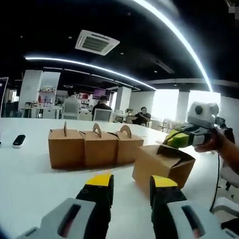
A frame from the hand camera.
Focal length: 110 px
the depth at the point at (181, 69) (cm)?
roughly 272.8cm

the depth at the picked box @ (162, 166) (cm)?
roughly 14.7cm

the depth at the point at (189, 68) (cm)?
roughly 248.9cm

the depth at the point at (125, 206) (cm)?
roughly 14.5cm

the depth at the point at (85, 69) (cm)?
roughly 411.7cm

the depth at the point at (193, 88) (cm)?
roughly 349.8cm

